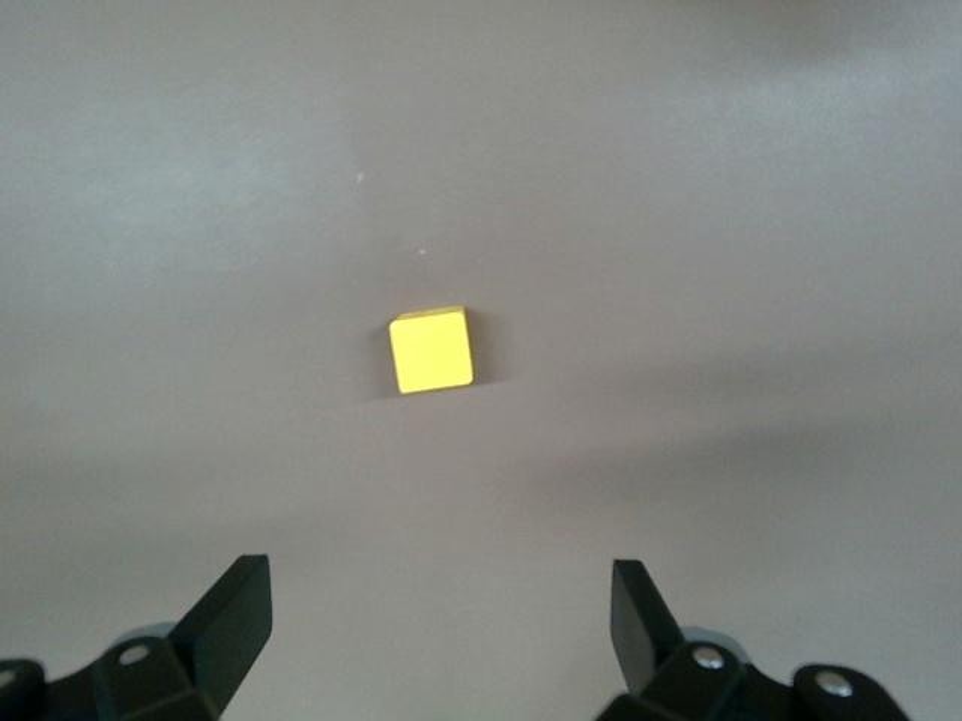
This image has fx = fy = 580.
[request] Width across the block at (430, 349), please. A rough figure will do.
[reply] I'd put it at 5 cm.
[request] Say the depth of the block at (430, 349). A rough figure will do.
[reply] I'd say 39 cm.
